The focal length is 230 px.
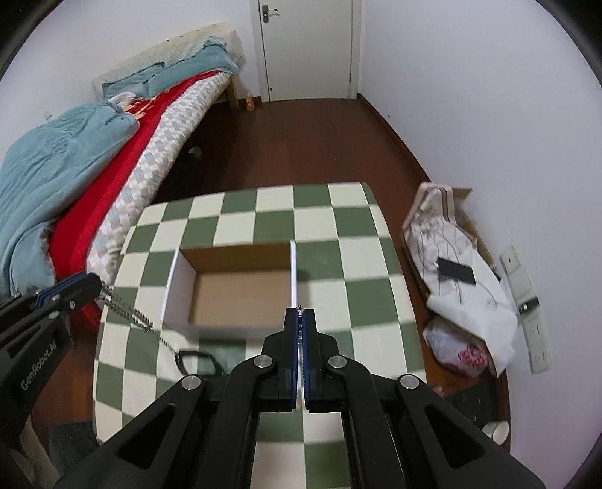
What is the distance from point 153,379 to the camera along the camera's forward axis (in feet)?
0.886

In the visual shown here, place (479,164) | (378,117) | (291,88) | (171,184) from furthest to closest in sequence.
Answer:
(291,88), (378,117), (171,184), (479,164)

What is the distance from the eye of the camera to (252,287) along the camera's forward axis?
1.164 feet

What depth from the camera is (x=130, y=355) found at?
0.287 metres

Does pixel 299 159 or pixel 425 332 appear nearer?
pixel 425 332

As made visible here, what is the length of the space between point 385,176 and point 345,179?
0.791ft

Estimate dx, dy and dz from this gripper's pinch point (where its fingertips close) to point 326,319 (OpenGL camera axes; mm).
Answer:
(38, -56, -194)

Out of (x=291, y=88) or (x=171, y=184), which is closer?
(x=171, y=184)

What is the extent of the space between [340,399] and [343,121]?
188.8 cm

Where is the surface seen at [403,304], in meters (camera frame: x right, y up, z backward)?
(0.161, -0.076, -0.328)

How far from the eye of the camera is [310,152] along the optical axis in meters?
1.313

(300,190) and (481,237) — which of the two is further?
(481,237)

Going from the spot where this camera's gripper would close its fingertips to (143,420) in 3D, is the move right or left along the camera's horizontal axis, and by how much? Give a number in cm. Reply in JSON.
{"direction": "left", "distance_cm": 4.7}

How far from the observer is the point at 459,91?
0.608 m

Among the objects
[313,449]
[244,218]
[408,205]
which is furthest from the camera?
[408,205]

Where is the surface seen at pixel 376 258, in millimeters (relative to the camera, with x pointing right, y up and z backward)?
(129, -4, -376)

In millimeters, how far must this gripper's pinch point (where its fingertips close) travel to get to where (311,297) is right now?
217

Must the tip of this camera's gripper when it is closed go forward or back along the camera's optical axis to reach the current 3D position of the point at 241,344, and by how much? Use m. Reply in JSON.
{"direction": "forward", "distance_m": 0.178}

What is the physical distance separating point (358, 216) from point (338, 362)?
38.2 centimetres

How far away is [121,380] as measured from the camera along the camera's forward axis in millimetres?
260

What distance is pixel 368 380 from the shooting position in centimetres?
6.7

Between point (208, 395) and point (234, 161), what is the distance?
1.423 m

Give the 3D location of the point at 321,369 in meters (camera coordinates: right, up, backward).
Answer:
(0.008, -0.041, -0.077)

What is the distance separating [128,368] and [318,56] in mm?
2348

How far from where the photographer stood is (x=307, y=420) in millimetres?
245

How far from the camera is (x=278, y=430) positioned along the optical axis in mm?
238

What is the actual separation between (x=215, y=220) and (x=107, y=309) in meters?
0.296
